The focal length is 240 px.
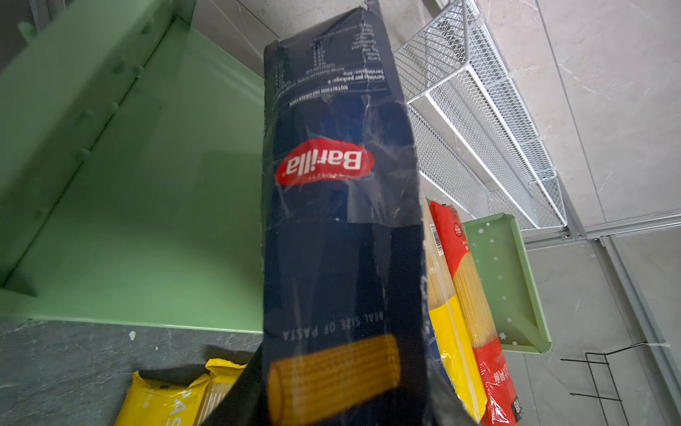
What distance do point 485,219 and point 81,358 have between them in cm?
61.4

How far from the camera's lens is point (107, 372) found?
29.1 centimetres

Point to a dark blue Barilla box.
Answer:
(331, 221)

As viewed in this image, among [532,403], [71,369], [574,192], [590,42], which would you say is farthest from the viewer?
[532,403]

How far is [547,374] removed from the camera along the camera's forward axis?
728 mm

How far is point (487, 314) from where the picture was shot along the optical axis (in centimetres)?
33.4

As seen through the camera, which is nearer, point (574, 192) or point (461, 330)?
point (461, 330)

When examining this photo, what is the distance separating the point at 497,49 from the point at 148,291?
19.78 inches

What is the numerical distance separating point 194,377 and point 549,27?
66.4cm

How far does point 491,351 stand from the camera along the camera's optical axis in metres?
0.314

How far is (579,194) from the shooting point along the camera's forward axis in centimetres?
60.7

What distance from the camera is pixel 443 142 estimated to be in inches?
18.59

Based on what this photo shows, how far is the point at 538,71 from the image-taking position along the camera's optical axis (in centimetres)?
36.2

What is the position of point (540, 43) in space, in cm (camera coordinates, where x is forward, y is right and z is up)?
(33.1, 27.9, 20.8)

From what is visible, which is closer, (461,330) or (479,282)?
(461,330)

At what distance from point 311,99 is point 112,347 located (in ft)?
1.334

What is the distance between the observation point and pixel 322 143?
7.2 cm

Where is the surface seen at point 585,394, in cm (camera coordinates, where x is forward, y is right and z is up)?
(66.3, 68.4, -49.8)
